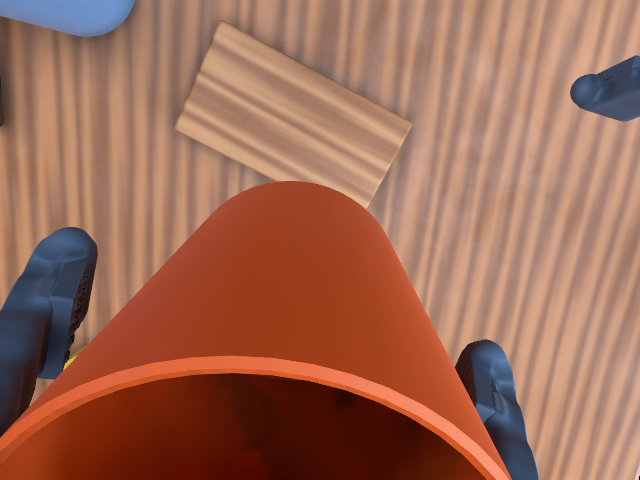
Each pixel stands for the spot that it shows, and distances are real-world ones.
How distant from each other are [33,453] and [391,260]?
0.301 feet

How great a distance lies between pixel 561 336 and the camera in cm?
60.4

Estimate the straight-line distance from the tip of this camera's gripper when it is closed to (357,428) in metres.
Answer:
0.043

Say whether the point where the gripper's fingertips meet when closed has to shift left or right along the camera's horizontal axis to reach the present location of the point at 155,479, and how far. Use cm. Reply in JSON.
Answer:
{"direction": "left", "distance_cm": 3.1}

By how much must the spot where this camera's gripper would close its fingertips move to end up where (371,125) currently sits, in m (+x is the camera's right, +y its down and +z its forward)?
(0.067, -0.148, 0.344)

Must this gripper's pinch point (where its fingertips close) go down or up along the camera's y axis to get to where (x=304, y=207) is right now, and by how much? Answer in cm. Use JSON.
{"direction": "up", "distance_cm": 3.9}

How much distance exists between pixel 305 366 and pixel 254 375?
14.7 centimetres

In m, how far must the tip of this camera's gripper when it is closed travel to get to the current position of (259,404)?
0.036

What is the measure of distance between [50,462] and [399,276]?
0.086m

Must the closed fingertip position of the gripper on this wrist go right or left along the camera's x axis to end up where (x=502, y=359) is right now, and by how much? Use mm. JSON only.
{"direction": "right", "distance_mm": 74}

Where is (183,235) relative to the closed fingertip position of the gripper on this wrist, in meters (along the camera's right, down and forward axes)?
(-0.140, -0.035, 0.391)

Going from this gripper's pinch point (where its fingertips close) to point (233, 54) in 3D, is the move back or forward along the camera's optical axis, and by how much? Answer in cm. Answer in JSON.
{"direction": "forward", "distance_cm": 32.4}

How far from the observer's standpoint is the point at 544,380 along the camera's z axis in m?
0.621

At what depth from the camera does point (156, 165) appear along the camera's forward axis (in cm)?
54.3

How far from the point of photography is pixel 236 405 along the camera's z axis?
183mm

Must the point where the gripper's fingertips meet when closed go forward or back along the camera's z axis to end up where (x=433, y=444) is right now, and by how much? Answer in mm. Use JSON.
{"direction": "back", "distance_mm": 45}

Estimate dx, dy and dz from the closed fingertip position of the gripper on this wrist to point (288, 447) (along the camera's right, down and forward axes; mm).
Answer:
(3, 41, -4)

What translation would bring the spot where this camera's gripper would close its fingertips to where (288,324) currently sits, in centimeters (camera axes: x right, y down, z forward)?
(0.9, -1.7, -10.1)

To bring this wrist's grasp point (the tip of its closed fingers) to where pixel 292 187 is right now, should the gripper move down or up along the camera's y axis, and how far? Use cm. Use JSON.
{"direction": "up", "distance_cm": 4.8}

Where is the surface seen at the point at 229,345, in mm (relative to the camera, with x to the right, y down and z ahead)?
(-12, 14, 66)
